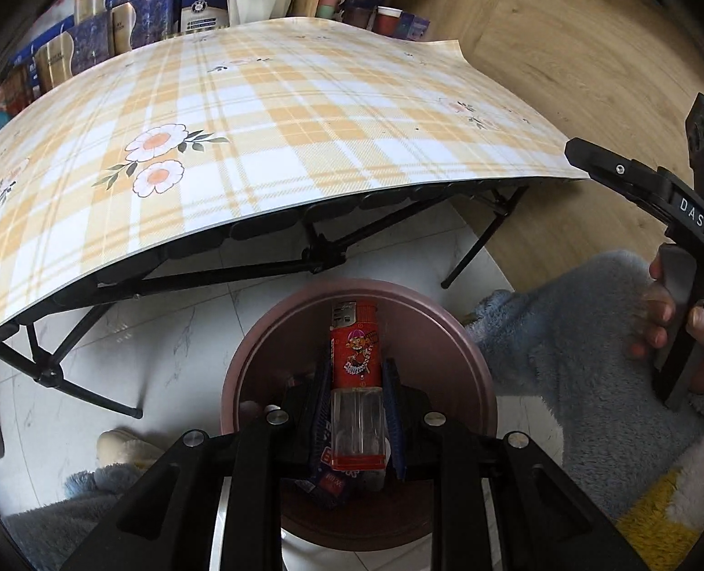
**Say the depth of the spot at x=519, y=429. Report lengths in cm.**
60 cm.

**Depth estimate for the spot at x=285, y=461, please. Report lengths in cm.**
6 cm.

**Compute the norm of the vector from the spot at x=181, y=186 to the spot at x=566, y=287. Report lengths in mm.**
374 mm.

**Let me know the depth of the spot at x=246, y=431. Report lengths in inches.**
3 in.

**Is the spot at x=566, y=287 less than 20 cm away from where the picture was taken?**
No.

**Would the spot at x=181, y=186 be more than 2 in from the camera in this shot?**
Yes.

